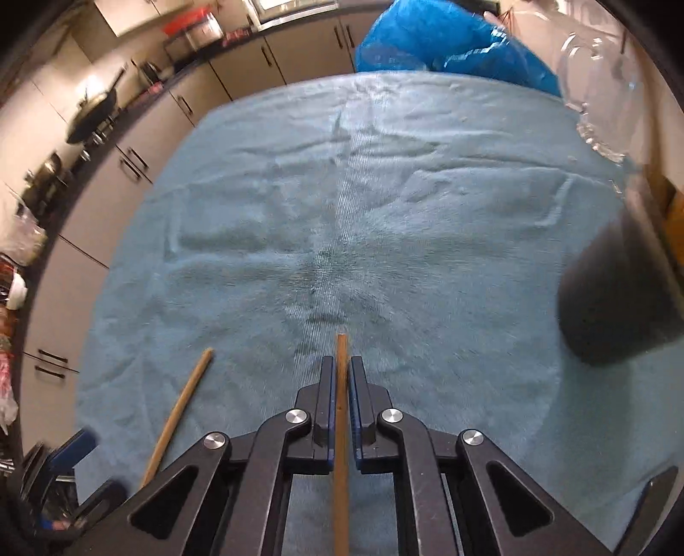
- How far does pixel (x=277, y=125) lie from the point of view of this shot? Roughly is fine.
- It's 10 in away.
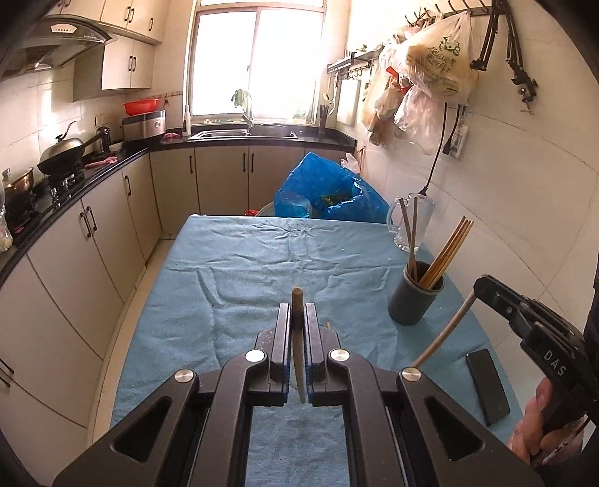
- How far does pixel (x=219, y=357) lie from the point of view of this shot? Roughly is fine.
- It's 12 in away.
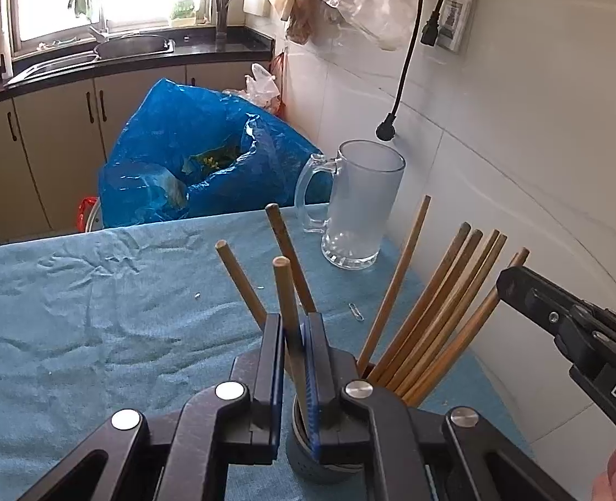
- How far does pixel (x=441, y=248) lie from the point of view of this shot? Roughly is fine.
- It's 22 in away.
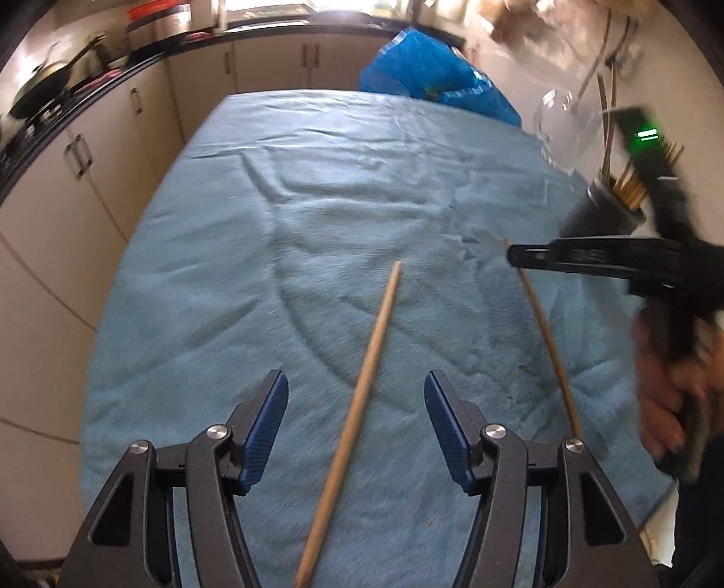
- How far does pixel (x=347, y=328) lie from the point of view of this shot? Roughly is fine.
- It's 7 in away.
